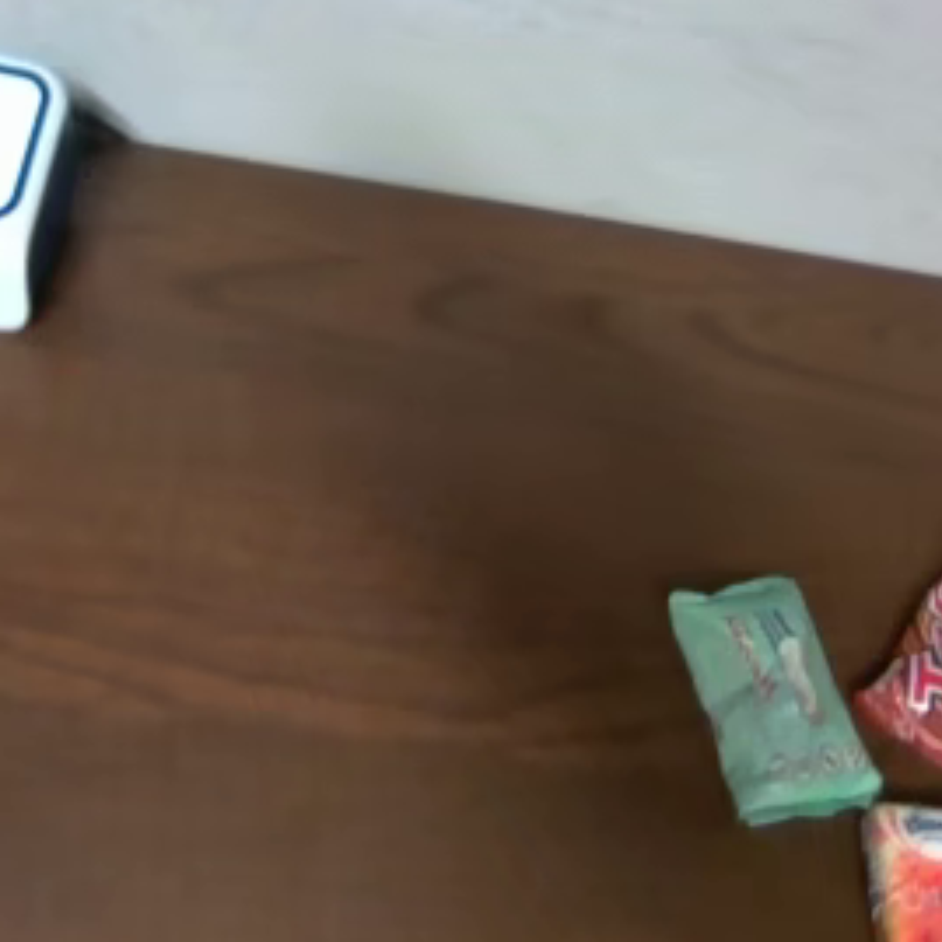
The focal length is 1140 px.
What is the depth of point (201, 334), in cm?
61.8
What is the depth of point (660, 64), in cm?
59.5
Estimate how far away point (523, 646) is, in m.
0.550
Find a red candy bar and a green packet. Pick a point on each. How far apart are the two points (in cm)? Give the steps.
Red candy bar: pixel (912, 702), depth ≈ 54.2 cm
Green packet: pixel (796, 761), depth ≈ 50.6 cm
Gap across the image ≈ 6.9 cm
Depth gap = 54.2 - 50.6 = 3.6 cm
Straight-line distance = √(gap across the image² + depth gap²) = √(6.9² + 3.6²) = 7.8 cm
